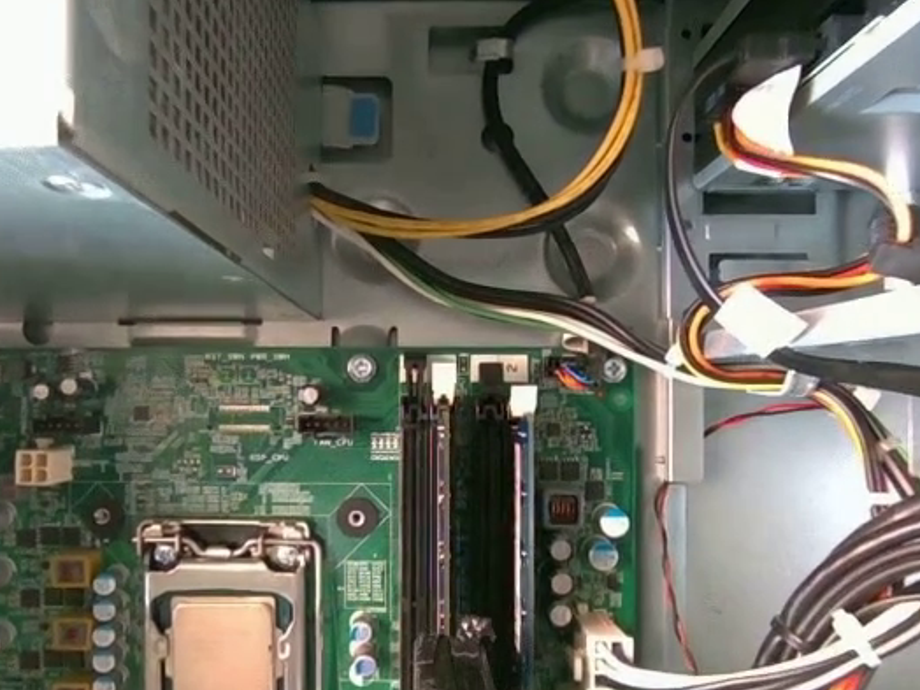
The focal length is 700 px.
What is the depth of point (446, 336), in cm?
21.0
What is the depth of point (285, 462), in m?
0.203
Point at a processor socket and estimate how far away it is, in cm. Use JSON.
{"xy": [223, 638], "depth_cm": 19.7}
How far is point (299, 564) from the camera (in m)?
0.200
